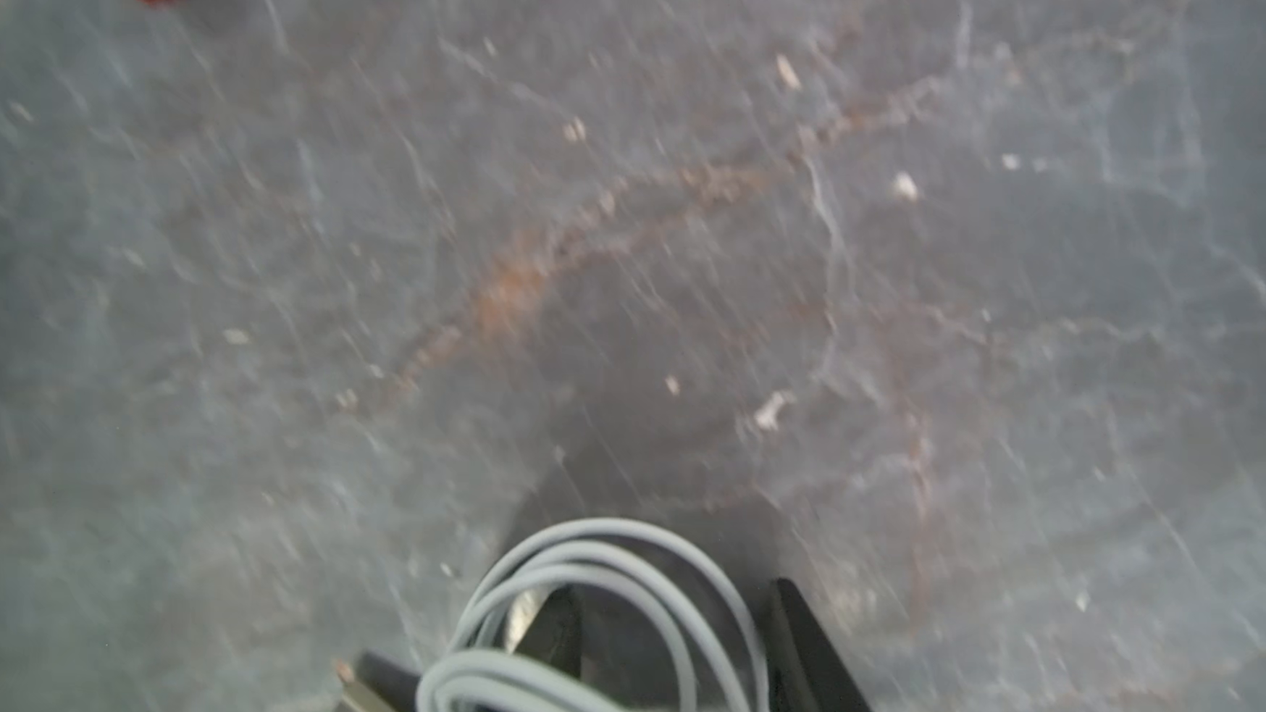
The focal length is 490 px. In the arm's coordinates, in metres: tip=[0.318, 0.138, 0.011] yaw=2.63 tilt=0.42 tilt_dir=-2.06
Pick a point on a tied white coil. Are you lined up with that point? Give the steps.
Tied white coil: pixel (526, 690)
Where the gripper would land: (669, 619)
Gap right in the image ~ -0.022 m
Gap up in the image ~ 0.004 m
Image right, in the arm's axes = (cos(yaw), sin(yaw)) = (cos(2.63), sin(2.63)) = (-0.872, 0.490)
Image up, in the arm's axes = (-sin(yaw), cos(yaw)) = (-0.490, -0.872)
Move = gap right * image right + gap up * image up = -0.022 * (-0.872, 0.490) + 0.004 * (-0.490, -0.872) = (0.017, -0.014) m
Target = tip + move = (0.318, 0.138) + (0.017, -0.014) = (0.335, 0.124) m
Length of the move = sqrt(0.017**2 + (-0.014)**2) = 0.022 m
Lined up (within 0.02 m)? 0.022 >= 0.02, so no
